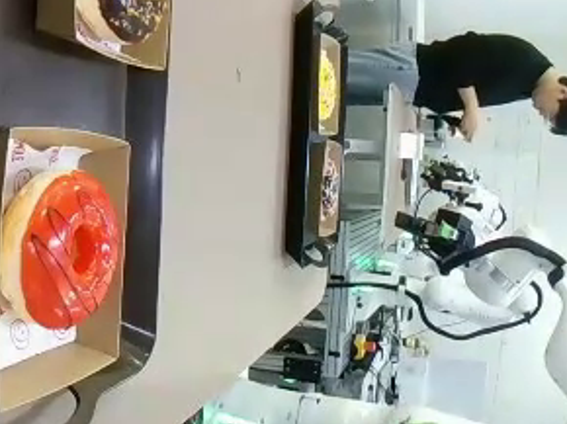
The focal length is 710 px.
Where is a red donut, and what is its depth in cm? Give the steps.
Position in the image: (61, 229)
Edge pixels: (54, 329), (65, 171)
Size in pixels = √((65 − 54)² + (329 − 171)²) = 158 px
Actual size ≈ 8.9 cm
Depth = focal length × actual size ÷ size in pixels = 710 × 8.9 ÷ 158 = 40.0 cm
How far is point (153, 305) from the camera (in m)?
0.530
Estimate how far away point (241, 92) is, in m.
0.767
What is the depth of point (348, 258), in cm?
287.3
